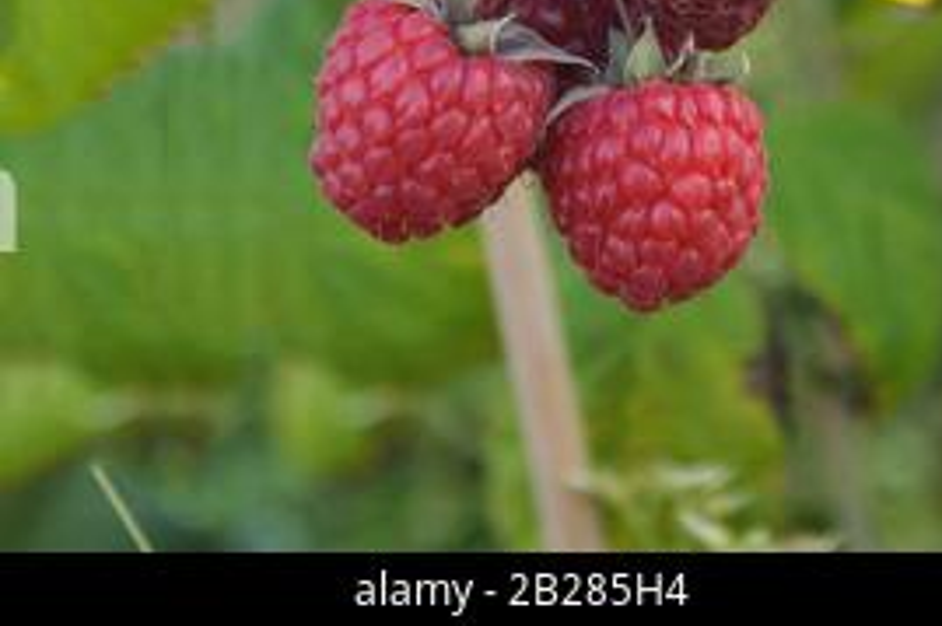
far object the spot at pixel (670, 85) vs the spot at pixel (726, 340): The spot at pixel (726, 340).
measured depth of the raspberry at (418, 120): 0.413 metres.
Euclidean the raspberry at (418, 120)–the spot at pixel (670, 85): 0.025 metres.
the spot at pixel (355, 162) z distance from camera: 0.418 metres.
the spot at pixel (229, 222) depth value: 0.662 metres.
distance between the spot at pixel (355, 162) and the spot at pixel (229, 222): 0.247 metres.
